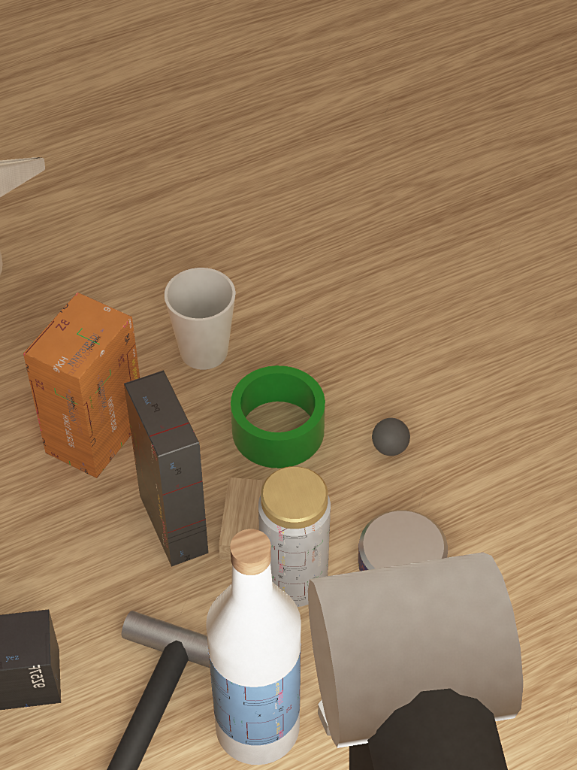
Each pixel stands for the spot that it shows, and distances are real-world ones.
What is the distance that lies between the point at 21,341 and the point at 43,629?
410 mm

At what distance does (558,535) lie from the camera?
1439 mm

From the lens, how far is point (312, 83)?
1.860 m

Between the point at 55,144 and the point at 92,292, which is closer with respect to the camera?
the point at 92,292

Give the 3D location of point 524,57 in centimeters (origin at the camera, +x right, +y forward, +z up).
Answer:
(30.5, 189.2, 42.4)

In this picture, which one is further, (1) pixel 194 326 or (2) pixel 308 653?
(1) pixel 194 326

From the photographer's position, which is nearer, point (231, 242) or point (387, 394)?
point (387, 394)

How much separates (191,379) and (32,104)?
1.621ft

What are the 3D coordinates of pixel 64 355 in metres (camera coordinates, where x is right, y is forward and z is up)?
(-0.210, 1.372, 0.028)

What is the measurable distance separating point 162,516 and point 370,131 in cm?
65.7

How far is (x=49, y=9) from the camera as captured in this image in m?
1.955

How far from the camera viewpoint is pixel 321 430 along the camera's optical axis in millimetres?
1487

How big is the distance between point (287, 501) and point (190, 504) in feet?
0.367

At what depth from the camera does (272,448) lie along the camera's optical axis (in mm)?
1463

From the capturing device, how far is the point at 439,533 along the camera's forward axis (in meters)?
1.399

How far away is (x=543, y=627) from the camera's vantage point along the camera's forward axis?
4.512ft

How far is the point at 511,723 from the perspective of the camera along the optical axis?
4.313 ft

